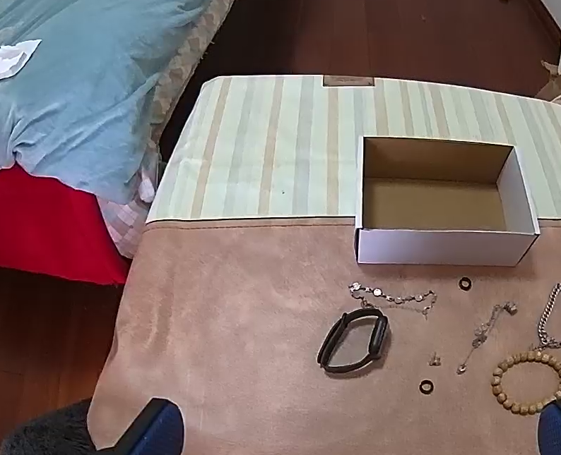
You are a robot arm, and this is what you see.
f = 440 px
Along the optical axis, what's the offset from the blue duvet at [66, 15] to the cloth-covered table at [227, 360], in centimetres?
-13.8 cm
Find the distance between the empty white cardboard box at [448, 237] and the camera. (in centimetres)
38.8 cm
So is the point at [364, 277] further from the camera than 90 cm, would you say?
no
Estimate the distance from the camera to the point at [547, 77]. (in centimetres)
125.1 cm
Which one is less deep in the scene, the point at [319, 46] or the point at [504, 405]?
the point at [504, 405]
